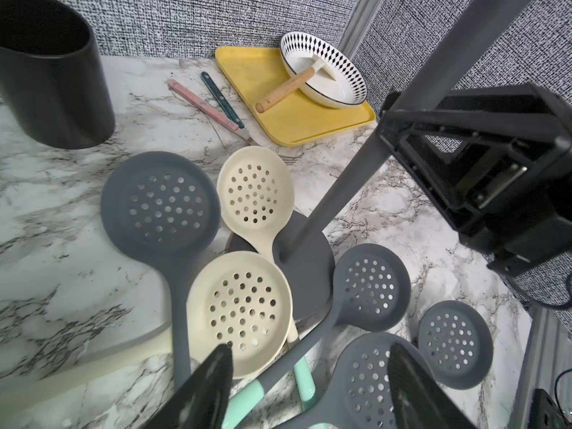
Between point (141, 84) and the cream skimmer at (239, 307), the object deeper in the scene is point (141, 84).
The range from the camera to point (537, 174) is 9.5 cm.
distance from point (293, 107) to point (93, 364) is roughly 40.8 cm
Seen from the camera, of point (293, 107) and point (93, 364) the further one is point (293, 107).
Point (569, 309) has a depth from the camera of 42.5 cm.
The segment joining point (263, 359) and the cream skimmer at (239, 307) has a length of 4.8 cm.
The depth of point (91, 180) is 25.9 cm.
